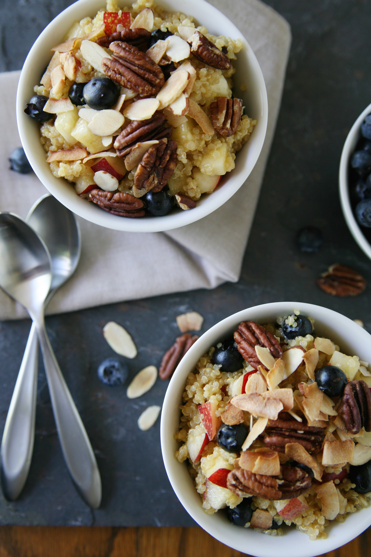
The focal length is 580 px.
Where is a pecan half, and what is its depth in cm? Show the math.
Location: (133, 69)
Edge pixels: (109, 48), (161, 87)
Size in pixels = sqrt((161 - 109)^2 + (87 - 48)^2) = 65 px
Real size: about 3.1 cm
Depth = focal length * real size / size in pixels = 580 * 3.1 / 65 = 27.7 cm
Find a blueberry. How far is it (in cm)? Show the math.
Location: (100, 93)
Edge pixels: (83, 94), (118, 91)
Size in pixels = sqrt((118 - 83)^2 + (94 - 91)^2) = 35 px
Real size: about 1.7 cm
Depth = focal length * real size / size in pixels = 580 * 1.7 / 35 = 28.2 cm
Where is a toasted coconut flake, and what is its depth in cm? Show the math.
Location: (304, 458)
Edge pixels: (286, 443), (321, 473)
Size in pixels = sqrt((321 - 286)^2 + (473 - 443)^2) = 46 px
Real size: about 2.2 cm
Depth = focal length * real size / size in pixels = 580 * 2.2 / 46 = 27.7 cm
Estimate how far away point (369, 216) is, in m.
0.347
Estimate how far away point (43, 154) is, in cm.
30.6
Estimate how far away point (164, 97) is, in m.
0.278
